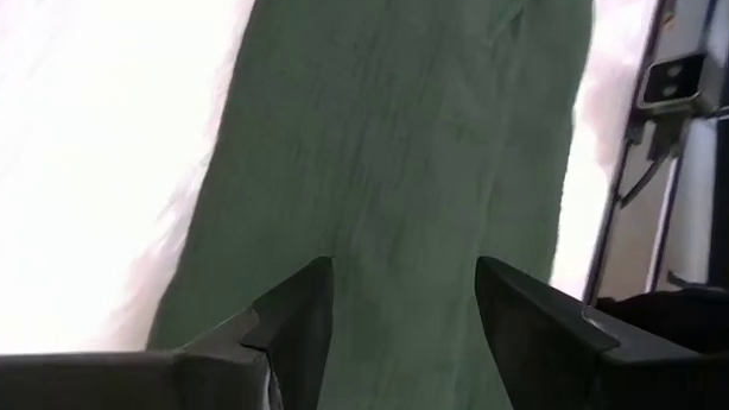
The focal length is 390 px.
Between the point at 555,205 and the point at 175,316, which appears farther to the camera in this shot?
the point at 555,205

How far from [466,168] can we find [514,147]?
0.174 ft

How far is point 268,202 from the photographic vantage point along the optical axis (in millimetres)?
193

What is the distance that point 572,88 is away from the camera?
1.000 ft

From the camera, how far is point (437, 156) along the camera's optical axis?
23.4cm

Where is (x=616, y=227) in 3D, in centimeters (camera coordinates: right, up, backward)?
(22.1, -2.0, -33.1)

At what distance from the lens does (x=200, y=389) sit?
0.130ft

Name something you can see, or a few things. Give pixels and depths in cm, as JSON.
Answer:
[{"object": "green cloth", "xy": [390, 134], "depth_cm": 22.1}]

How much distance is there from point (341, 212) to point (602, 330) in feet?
0.502

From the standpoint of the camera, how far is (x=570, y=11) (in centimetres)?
30.3

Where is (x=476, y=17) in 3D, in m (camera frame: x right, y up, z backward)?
(0.073, 0.121, -0.248)

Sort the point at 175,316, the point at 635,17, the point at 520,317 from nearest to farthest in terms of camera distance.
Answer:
the point at 520,317 → the point at 175,316 → the point at 635,17

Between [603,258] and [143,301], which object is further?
[603,258]

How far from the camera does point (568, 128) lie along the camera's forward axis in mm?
304

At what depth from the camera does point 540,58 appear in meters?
0.288

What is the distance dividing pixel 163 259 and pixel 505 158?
0.719 feet

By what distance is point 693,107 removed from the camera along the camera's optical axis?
1.019ft
